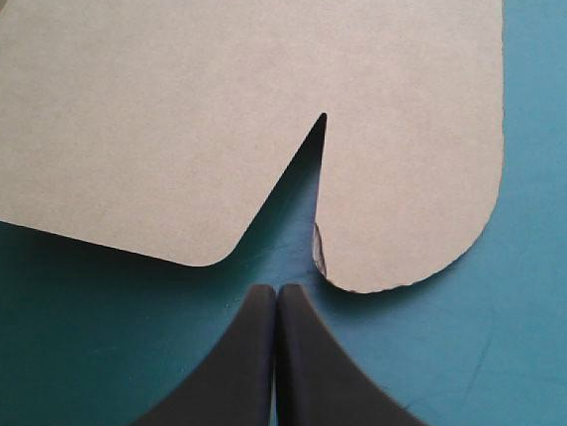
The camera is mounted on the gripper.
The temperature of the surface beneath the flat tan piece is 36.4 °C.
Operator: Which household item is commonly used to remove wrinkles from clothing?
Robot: An iron
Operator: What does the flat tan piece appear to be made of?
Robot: Cardboard or thick paperboard
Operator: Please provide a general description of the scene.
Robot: A flat tan sheet of cardboard with a V-shaped cut in its near edge lies over a blue-green surface. The corners on either side of the cut are rounded, and the sheet casts a shadow beneath it. Two dark, tapering gripper fingers extend into view from the bottom.
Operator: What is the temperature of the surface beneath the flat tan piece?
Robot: The temperature of that surface is 36.4 °C.
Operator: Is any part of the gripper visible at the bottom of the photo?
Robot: Yes, it is.
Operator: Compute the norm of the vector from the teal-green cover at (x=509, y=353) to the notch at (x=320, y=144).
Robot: Around 5.5 inches
